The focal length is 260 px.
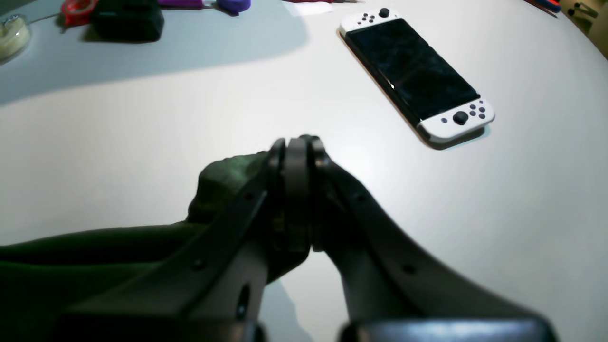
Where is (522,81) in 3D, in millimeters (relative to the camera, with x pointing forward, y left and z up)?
(402, -341, 140)

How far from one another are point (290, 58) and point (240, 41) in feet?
0.262

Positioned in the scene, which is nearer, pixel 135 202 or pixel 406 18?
pixel 135 202

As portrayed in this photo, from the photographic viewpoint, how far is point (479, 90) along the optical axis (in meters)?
0.378

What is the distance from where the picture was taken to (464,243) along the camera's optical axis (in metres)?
0.257

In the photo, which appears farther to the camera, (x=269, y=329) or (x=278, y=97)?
(x=278, y=97)

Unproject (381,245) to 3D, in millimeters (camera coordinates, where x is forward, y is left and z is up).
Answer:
(62, -18, -18)

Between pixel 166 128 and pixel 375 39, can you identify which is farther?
pixel 375 39

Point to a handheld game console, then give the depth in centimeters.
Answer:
(417, 78), 35.4 centimeters

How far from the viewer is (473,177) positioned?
0.298m

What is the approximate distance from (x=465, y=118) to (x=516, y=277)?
18.1 centimetres

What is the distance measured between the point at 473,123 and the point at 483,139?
3.0cm

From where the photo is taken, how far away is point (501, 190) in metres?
0.293

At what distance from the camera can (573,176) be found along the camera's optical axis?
31.5 cm

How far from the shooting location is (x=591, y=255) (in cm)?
26.5

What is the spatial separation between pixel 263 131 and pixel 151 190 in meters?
0.130

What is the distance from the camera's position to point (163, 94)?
31.1cm

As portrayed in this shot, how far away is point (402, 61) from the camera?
37.0 cm
